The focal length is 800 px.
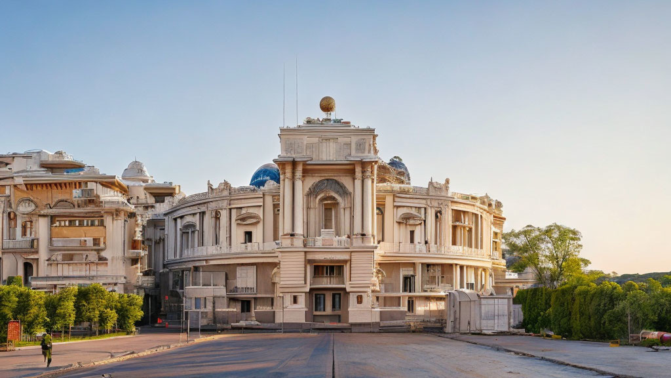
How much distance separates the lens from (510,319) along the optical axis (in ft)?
218

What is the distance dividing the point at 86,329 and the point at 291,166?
79.4ft

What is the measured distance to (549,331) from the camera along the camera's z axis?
68188 millimetres

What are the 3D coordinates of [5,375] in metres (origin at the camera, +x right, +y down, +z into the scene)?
(-13.54, 7.62, 32.69)

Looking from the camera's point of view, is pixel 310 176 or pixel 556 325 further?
pixel 310 176

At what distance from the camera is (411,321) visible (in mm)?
74125

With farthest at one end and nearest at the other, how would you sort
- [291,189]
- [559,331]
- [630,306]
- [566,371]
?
[291,189], [559,331], [630,306], [566,371]

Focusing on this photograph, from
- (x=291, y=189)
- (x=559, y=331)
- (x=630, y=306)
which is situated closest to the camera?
(x=630, y=306)

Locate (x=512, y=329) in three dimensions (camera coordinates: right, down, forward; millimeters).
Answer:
(15120, 11934, 67938)

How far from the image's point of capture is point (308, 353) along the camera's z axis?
4197 centimetres

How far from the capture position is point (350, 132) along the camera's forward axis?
77.8 meters

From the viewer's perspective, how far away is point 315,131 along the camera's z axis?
77812mm

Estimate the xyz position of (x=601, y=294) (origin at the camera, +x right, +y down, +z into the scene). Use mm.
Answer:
(17526, 6937, 52531)

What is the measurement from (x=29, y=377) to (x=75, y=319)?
31.2 m

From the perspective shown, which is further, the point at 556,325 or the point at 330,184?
the point at 330,184

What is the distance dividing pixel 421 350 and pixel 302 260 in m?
31.9

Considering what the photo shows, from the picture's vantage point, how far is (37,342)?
2096 inches

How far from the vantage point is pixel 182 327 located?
72812 mm

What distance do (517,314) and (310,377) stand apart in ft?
172

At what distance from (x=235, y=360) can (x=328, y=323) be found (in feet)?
117

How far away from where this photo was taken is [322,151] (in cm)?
7788

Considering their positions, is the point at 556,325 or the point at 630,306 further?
the point at 556,325

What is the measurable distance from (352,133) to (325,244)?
36.7 feet
